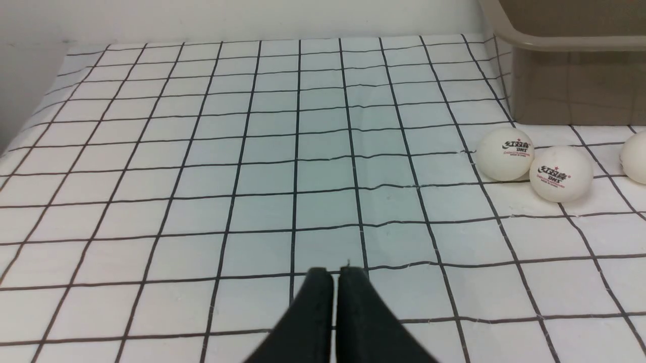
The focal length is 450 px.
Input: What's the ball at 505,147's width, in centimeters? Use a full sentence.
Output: A grasp on the ball at 505,147 requires a jaw opening of about 3.8 centimeters.
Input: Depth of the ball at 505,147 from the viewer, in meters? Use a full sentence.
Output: The ball at 505,147 lies at roughly 0.323 meters from the camera.
